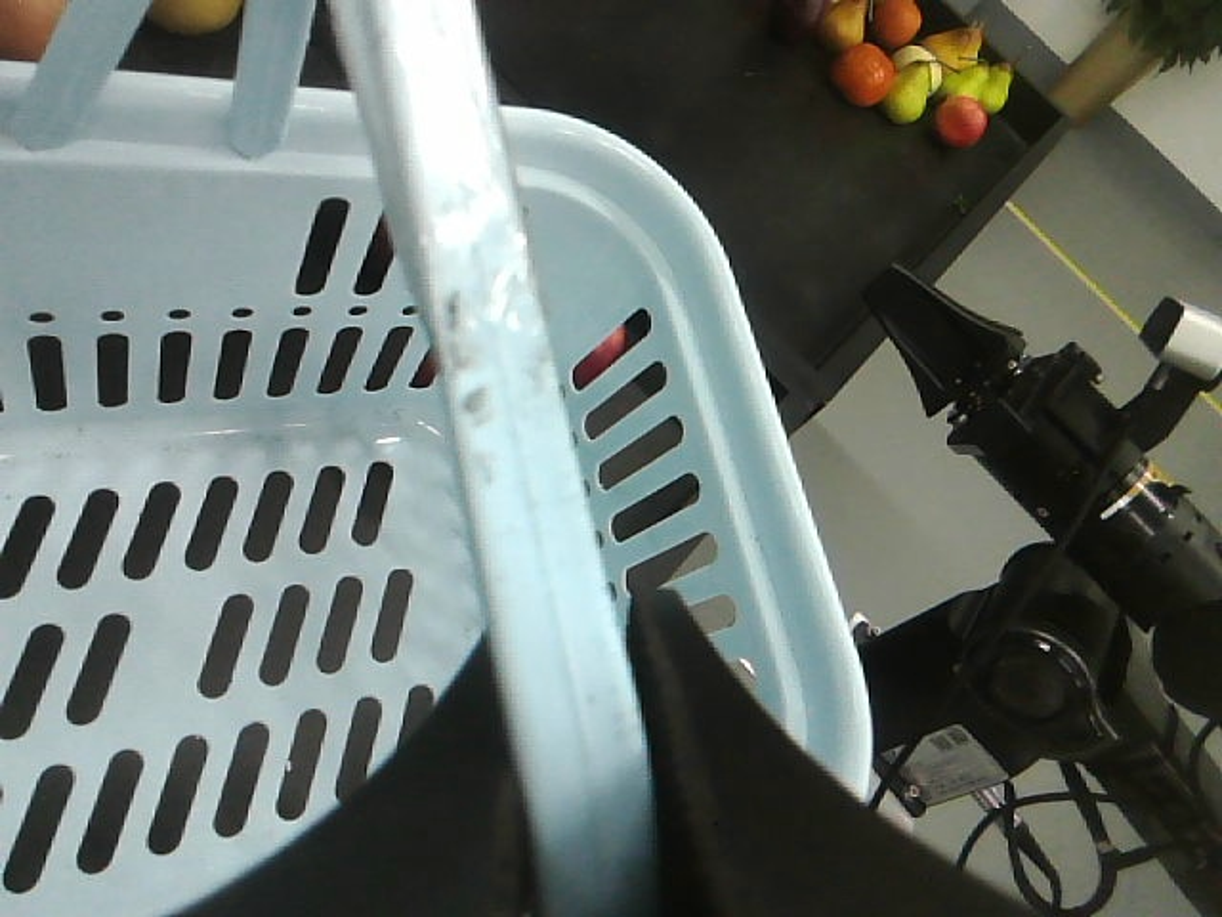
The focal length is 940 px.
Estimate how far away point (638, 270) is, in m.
0.253
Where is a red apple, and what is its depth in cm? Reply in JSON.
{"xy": [961, 119], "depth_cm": 136.9}
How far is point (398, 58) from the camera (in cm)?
9.0
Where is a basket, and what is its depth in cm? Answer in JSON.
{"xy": [243, 597], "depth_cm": 30.2}
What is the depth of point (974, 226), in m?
1.168
